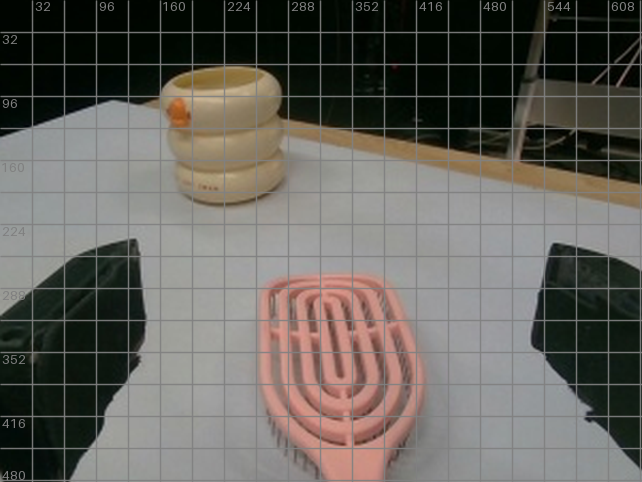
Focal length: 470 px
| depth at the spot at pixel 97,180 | 45.2 cm |
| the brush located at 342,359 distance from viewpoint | 21.2 cm |
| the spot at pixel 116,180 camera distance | 45.1 cm |
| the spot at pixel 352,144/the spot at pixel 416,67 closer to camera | the spot at pixel 352,144 |
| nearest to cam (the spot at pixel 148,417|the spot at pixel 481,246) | the spot at pixel 148,417 |
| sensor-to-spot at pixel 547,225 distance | 36.7 cm |
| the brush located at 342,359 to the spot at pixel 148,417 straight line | 10.1 cm |
